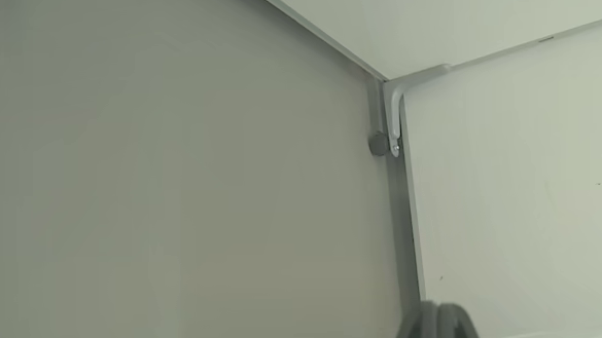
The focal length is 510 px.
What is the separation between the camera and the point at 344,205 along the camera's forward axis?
909mm

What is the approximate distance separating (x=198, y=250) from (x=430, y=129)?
547 millimetres

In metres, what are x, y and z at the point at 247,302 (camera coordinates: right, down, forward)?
(-0.073, 0.185, 0.712)

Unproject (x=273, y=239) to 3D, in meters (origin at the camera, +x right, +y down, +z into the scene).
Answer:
(-0.040, 0.107, 0.773)

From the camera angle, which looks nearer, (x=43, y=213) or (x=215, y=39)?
(x=43, y=213)

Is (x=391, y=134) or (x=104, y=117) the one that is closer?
(x=104, y=117)

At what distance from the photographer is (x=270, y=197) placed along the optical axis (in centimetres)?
79.1

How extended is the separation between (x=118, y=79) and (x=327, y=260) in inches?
15.54

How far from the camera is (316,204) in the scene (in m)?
0.856

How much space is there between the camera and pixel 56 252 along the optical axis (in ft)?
1.877

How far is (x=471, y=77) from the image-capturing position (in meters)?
0.987

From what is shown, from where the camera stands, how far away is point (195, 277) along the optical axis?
2.194 ft

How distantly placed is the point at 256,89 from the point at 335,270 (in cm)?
31.6

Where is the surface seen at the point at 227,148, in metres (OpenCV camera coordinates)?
(-0.099, -0.026, 0.763)

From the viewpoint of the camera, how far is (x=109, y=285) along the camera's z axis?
1.965ft

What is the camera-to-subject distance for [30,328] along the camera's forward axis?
536 millimetres

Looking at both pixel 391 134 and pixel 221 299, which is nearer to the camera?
pixel 221 299

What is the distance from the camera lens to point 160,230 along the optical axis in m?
0.656

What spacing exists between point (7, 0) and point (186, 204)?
11.00 inches

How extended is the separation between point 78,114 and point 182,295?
23.4cm
